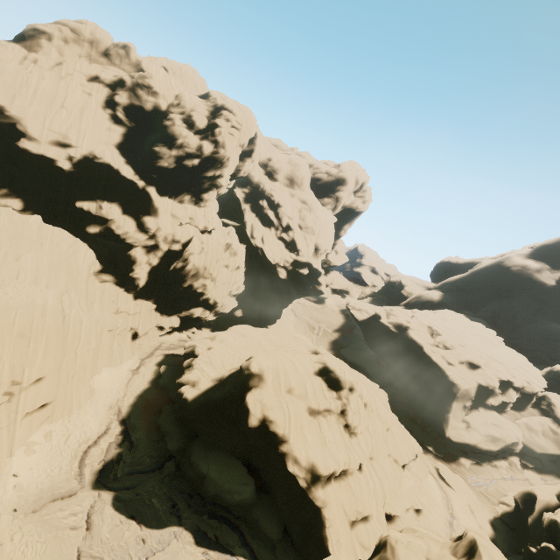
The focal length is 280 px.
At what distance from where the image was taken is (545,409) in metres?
46.3

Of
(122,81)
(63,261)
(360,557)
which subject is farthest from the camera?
(122,81)

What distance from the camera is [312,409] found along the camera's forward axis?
24.6 metres

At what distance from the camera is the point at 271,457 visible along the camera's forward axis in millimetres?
25547

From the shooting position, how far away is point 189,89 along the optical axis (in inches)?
2114

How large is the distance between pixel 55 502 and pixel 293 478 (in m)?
17.1

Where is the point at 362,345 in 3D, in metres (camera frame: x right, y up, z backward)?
(23.33, -18.39, -79.00)

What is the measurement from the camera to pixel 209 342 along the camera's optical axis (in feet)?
121

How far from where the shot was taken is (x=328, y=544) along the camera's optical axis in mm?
20438

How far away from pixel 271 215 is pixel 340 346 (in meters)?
41.5

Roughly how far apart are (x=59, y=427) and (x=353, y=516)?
26013mm

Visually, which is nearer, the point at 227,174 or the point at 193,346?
the point at 193,346

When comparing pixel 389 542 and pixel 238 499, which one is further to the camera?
pixel 238 499

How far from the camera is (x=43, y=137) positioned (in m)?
34.4

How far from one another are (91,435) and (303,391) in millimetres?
19392

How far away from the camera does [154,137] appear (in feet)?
133

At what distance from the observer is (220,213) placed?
220 feet

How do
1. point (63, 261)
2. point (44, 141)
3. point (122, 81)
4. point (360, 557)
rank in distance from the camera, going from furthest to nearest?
1. point (122, 81)
2. point (44, 141)
3. point (63, 261)
4. point (360, 557)

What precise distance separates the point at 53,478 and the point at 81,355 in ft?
33.8

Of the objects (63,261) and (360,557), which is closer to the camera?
(360,557)

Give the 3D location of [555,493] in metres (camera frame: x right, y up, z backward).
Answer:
(29.10, -22.62, -29.61)

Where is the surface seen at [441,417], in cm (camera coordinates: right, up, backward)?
(2499, -2133, -4334)

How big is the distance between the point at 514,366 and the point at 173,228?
204 ft
